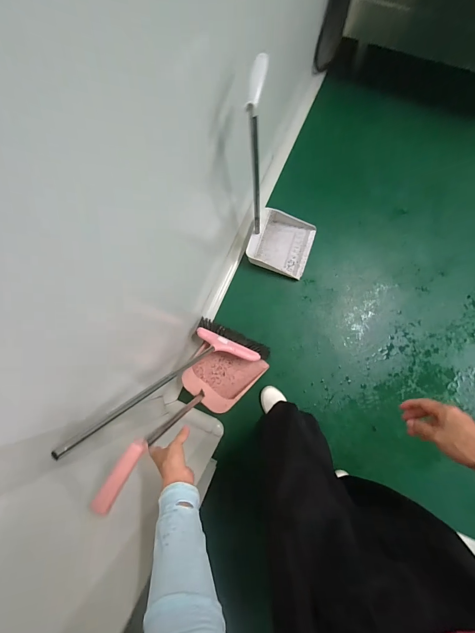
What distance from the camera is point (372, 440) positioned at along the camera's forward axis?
1.06m

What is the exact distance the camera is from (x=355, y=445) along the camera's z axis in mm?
1070

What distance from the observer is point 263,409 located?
1093mm

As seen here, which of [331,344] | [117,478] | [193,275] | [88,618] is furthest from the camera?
[331,344]

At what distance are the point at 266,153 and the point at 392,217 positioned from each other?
537 mm

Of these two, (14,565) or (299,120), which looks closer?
(14,565)

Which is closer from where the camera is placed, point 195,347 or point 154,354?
point 154,354

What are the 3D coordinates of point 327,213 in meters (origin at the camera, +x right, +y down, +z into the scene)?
(0.352, -0.405, 1.184)

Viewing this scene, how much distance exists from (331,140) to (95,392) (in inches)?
49.05

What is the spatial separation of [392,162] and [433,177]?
0.16m

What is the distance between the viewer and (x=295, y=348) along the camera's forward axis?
3.762ft

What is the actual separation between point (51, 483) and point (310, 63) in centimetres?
148.0

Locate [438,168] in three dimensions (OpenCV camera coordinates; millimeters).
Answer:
(766, -564, 1150)

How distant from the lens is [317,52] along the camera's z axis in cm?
113.2

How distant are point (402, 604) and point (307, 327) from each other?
2.898ft

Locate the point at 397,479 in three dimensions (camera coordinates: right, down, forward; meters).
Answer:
(0.531, 0.543, 1.003)

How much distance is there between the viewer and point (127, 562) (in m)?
0.38

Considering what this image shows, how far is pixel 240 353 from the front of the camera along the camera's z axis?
1.06m

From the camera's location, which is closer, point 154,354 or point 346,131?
point 154,354

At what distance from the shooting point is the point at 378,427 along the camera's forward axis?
105.1cm

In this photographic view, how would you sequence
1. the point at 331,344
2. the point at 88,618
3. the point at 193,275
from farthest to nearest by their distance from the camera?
the point at 331,344, the point at 193,275, the point at 88,618

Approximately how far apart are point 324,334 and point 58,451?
35.86 inches

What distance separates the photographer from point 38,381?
0.62 metres
